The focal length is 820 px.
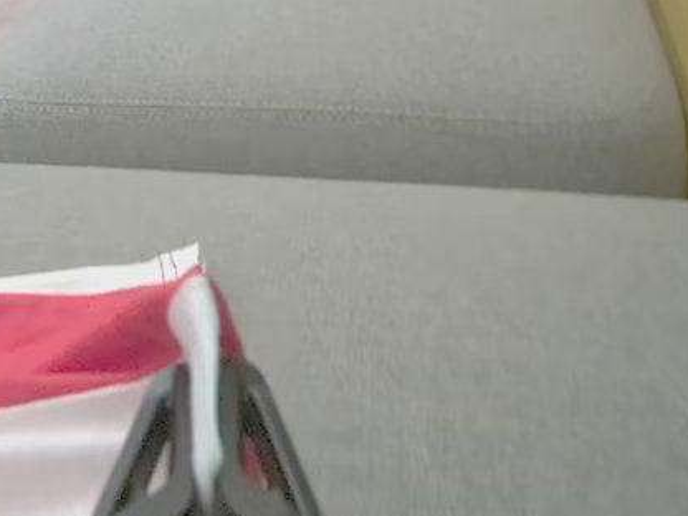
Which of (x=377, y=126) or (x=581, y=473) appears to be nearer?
(x=581, y=473)

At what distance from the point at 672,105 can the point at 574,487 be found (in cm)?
42.9

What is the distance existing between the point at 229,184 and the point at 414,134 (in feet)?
0.611

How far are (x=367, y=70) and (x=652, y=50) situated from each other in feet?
0.724

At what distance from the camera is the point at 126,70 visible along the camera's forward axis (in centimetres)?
62.2

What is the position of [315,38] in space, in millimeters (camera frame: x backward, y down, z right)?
(-631, -164, -24)

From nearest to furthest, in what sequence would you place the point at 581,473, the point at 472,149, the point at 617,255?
the point at 581,473 < the point at 617,255 < the point at 472,149

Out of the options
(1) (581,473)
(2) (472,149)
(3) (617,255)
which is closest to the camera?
(1) (581,473)

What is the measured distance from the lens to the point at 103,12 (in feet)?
2.264

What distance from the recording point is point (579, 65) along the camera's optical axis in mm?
623

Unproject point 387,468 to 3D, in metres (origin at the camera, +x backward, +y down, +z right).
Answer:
(-0.264, 0.068, 0.014)

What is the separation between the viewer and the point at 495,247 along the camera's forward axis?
377 mm

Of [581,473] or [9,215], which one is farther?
[9,215]

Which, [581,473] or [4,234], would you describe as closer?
[581,473]

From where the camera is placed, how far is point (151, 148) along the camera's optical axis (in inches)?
23.77

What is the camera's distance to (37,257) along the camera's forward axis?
0.362 m

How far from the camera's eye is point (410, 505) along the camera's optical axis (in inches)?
9.94

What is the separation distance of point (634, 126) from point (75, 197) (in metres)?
0.383

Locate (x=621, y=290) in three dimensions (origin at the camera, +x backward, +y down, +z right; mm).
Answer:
(-349, 14, 108)

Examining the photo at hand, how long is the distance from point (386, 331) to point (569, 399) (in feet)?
0.225

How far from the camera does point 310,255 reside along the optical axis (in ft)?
1.202

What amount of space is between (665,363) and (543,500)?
8.3 centimetres

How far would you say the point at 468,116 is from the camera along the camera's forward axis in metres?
0.581
